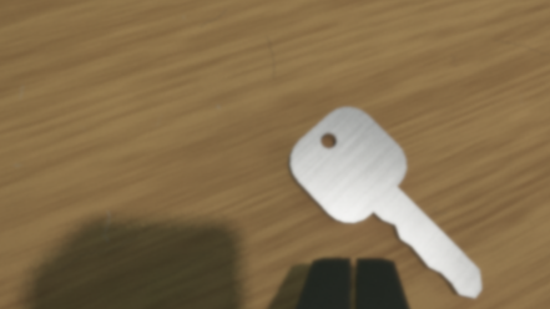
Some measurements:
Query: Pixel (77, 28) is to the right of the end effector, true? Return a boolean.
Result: False
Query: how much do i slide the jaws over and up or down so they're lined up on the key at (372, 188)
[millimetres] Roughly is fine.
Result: 4 to the right, then 1 up
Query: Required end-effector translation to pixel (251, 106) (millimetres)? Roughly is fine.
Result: 25 to the left, then 17 up, then 38 forward
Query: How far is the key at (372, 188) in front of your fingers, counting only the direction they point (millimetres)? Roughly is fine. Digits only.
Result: 25
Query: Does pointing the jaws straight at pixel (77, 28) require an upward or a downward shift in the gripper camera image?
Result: up
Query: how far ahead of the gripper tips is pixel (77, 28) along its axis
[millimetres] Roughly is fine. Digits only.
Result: 45
